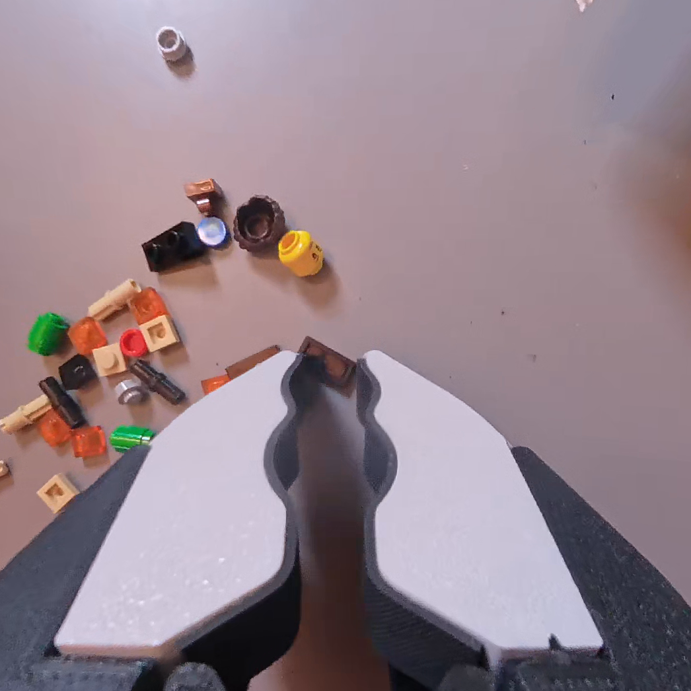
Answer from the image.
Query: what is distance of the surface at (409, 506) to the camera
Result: Its depth is about 81 millimetres.
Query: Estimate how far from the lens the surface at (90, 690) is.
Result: Estimated at 55 millimetres.
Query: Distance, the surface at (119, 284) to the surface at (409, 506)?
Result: 111 millimetres or so.
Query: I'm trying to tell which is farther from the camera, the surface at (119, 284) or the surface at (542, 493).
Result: The surface at (119, 284), by depth.
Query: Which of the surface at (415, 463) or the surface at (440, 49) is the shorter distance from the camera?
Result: Pretty sure it's the surface at (415, 463).
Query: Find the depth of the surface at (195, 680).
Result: The camera is 55 millimetres from the surface at (195, 680).
